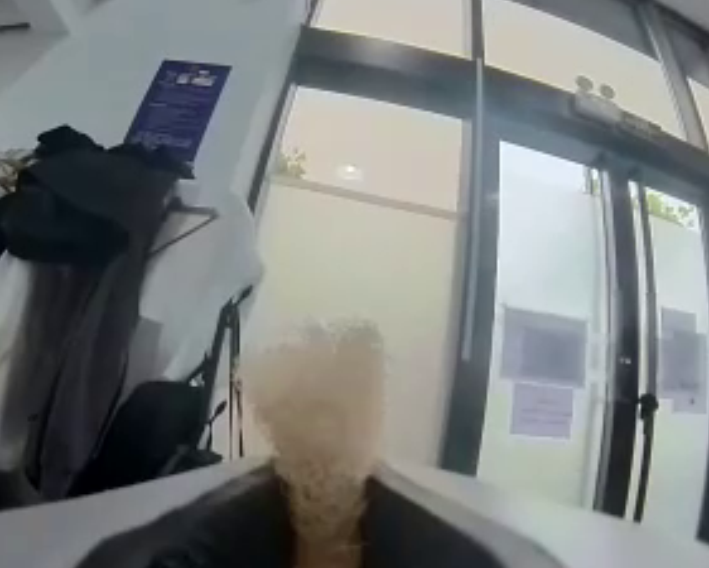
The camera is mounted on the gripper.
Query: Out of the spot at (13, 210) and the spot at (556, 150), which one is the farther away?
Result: spot at (556, 150)
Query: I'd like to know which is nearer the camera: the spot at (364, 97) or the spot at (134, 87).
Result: spot at (134, 87)
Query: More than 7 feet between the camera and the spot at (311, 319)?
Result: No.
